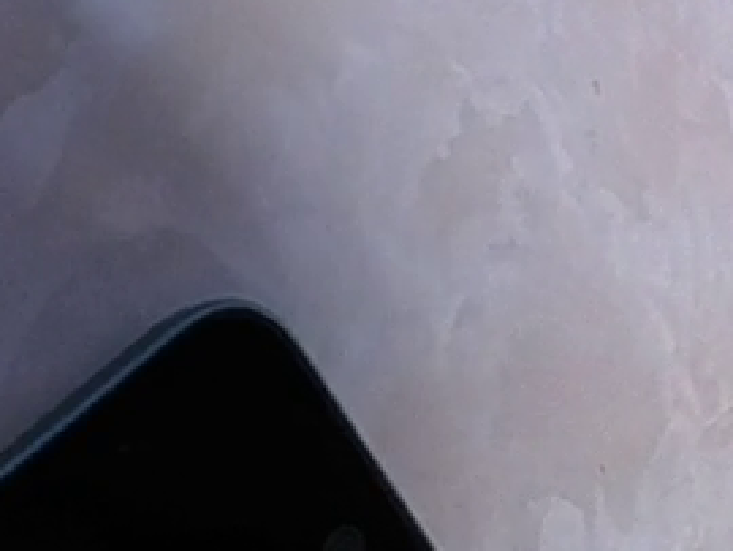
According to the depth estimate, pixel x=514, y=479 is 0.165 m from the camera.
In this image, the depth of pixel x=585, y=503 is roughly 0.176 m.
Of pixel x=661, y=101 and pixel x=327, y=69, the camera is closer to pixel x=327, y=69.
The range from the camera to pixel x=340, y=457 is 0.132 m.
